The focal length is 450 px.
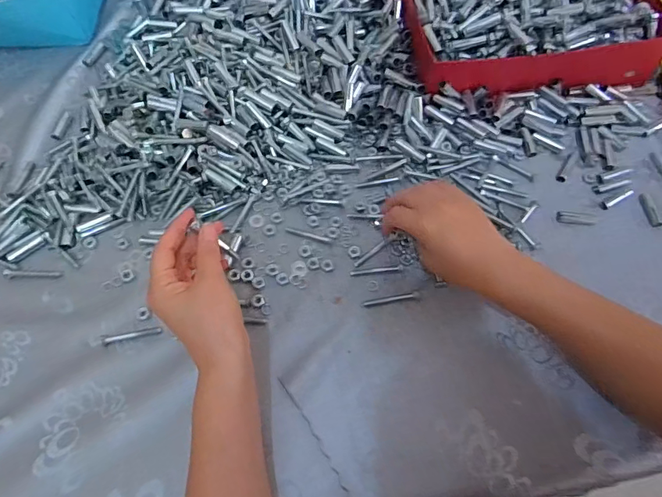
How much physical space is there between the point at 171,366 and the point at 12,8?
1.641 feet

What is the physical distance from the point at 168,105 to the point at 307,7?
220 millimetres

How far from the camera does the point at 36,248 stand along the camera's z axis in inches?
19.33

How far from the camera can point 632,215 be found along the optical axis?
0.506 meters

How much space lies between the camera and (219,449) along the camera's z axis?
1.098 feet

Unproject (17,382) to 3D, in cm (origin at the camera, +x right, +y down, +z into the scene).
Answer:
(-30.0, 12.8, 43.1)

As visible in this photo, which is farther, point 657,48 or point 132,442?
point 657,48

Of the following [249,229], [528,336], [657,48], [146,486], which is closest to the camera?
[146,486]

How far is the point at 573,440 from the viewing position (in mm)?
408

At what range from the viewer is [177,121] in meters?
0.518

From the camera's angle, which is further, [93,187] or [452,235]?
[93,187]

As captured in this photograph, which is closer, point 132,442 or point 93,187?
point 132,442

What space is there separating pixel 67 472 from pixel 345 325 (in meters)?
0.280

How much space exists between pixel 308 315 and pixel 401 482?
0.173m

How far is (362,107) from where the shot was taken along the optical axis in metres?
0.536

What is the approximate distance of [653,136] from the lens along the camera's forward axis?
1.839 ft

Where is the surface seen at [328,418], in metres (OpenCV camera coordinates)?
(-0.002, 0.156, 0.414)

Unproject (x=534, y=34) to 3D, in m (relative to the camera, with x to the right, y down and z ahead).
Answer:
(0.236, -0.248, 0.521)

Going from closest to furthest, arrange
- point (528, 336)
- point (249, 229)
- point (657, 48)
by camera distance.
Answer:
point (528, 336)
point (249, 229)
point (657, 48)

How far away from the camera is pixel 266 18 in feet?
1.885

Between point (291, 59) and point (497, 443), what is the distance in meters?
0.485

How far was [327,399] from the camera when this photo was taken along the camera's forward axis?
0.420m

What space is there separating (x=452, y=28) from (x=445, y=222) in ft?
0.883
